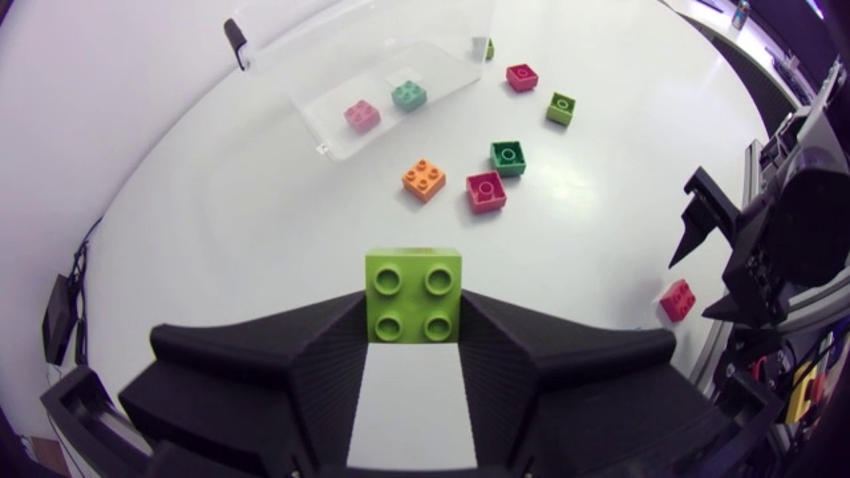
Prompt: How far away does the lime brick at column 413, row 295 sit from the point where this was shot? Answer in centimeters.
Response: It's about 9.6 centimeters away.

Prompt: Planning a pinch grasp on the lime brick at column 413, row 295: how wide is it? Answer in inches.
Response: It's about 1.2 inches across.

